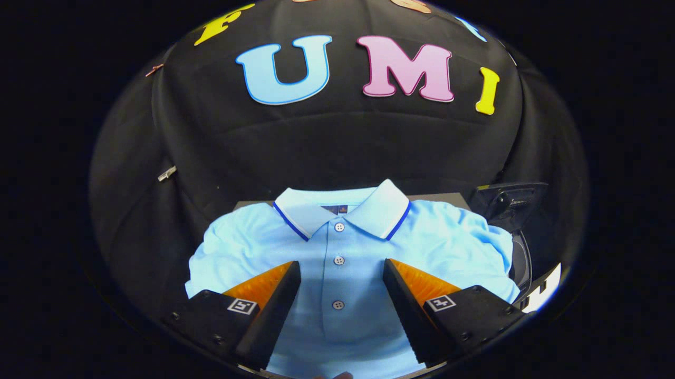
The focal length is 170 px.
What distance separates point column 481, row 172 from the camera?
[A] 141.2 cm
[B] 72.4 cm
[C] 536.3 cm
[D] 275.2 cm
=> [B] 72.4 cm
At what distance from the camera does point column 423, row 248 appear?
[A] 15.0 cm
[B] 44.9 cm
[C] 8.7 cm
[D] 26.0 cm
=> [A] 15.0 cm
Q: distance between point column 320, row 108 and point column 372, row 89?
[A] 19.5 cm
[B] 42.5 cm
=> [A] 19.5 cm
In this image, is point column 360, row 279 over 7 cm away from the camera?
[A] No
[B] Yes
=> [B] Yes
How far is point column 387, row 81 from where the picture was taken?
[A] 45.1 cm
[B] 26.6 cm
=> [A] 45.1 cm
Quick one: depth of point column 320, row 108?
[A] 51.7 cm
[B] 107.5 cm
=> [A] 51.7 cm
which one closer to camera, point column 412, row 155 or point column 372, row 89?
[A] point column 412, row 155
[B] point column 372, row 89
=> [B] point column 372, row 89
